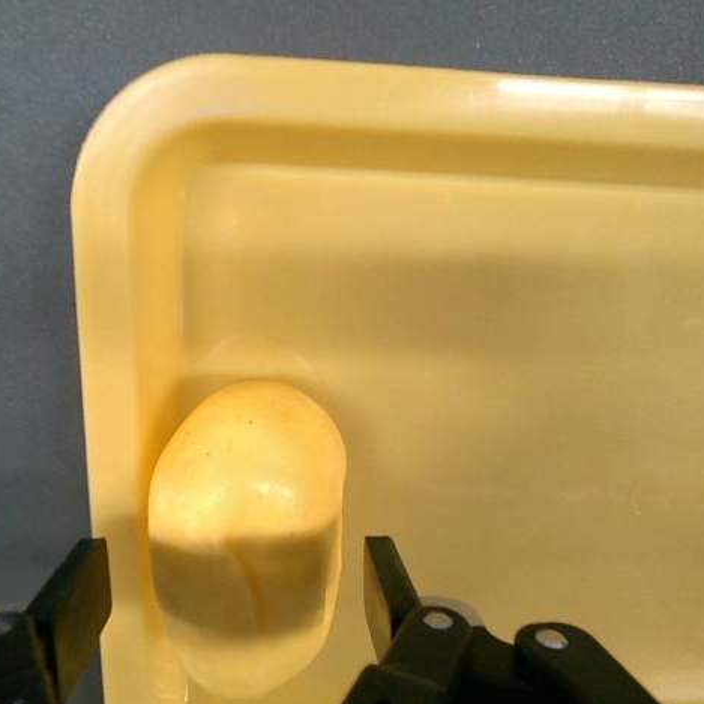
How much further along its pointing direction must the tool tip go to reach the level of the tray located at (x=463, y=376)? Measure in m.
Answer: 0.029 m
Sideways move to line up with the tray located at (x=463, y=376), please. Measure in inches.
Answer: right: 2.8 in
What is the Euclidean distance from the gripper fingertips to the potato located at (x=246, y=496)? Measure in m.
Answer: 0.036 m
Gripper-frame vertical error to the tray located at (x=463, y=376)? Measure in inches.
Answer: up: 2.2 in
